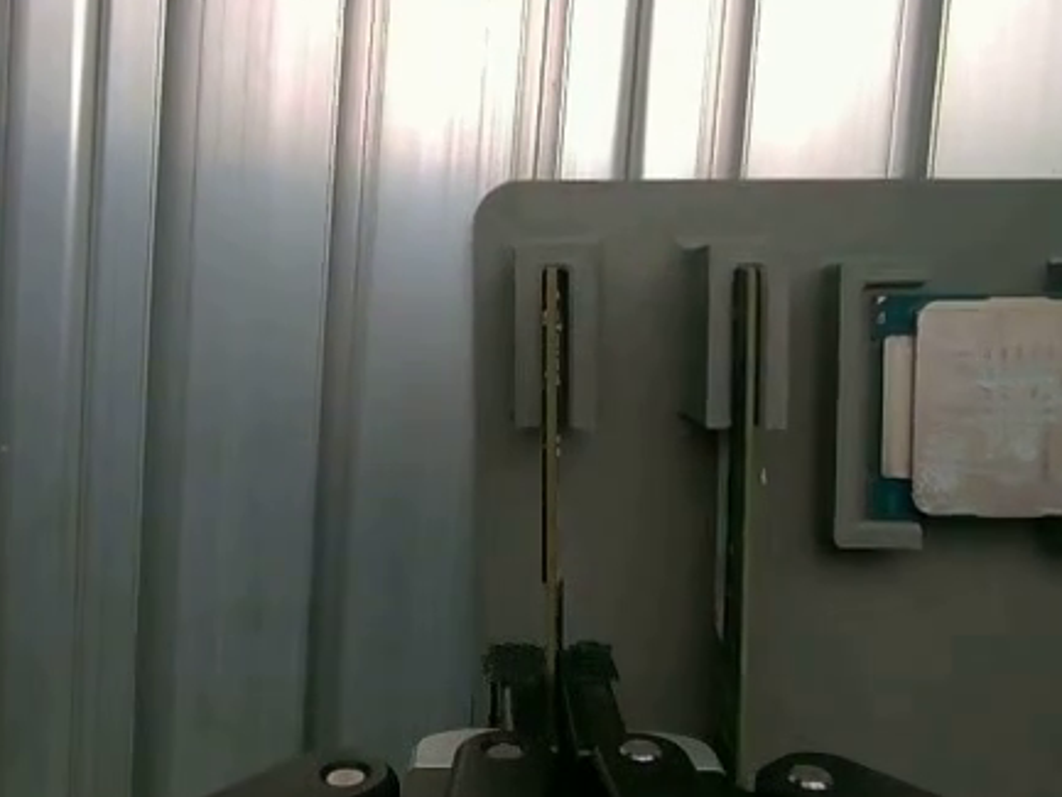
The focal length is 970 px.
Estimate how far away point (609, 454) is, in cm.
20.6
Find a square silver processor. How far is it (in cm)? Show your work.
Pixel: (1016, 383)
Endpoints: (1016, 515), (1025, 297)
Apparent size = √((1025 − 1016)² + (515 − 297)²) = 218 px
Physical size ≈ 4.3 cm
Distance = focal length × physical size ÷ apparent size = 970 × 4.3 ÷ 218 = 19.1 cm
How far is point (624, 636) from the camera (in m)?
0.208
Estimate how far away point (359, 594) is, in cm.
21.9
